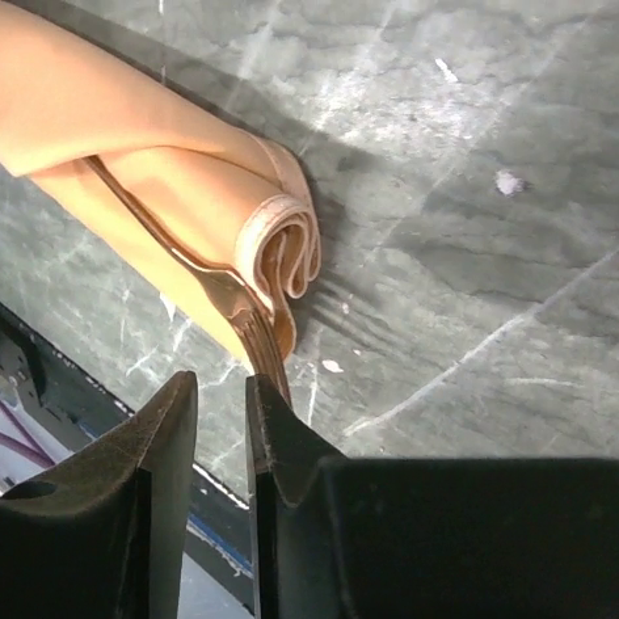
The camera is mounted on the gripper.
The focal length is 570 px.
In the pointing direction, the distance still to close between the jaws and the gold fork is 36 millimetres.
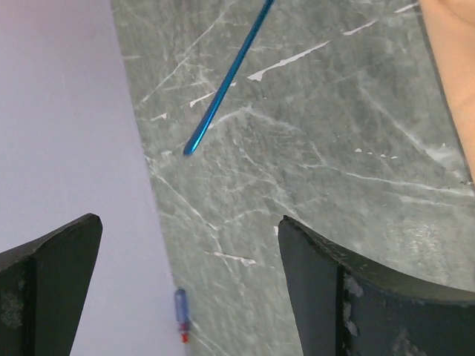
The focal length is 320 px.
In the pointing direction, the distance still to close between the jaws and the blue utensil at pixel x=234, y=67 is 257 millimetres.
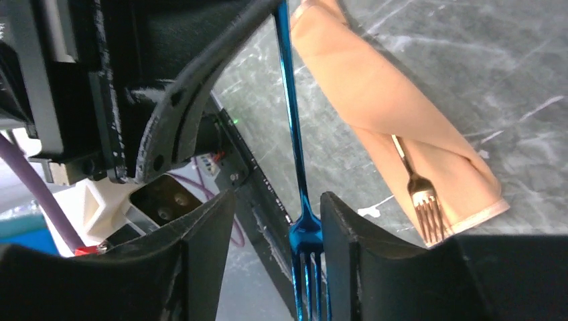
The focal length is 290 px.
In the pointing direction, the distance still to close between the jaws and the gold fork at pixel x=420, y=188 is 70 millimetres.
